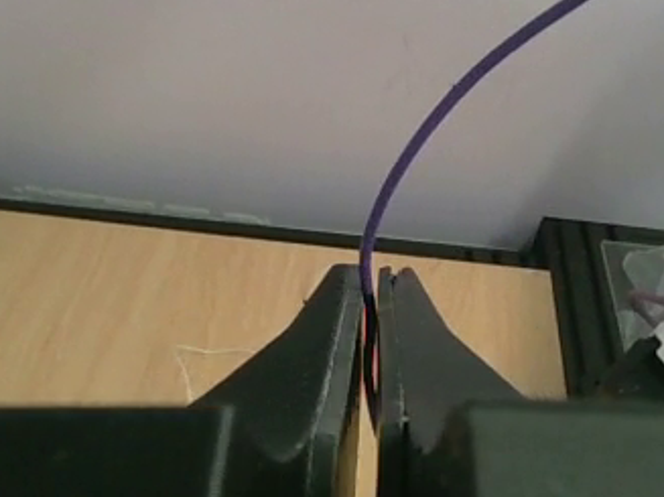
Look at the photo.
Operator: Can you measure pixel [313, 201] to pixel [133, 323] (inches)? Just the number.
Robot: 9.8
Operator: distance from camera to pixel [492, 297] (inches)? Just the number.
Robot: 31.2
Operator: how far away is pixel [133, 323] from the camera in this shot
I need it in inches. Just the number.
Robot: 29.2
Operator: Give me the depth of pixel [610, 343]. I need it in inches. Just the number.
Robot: 29.7
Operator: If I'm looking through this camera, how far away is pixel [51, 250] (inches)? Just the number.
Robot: 31.8
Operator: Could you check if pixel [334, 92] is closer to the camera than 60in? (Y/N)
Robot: Y.
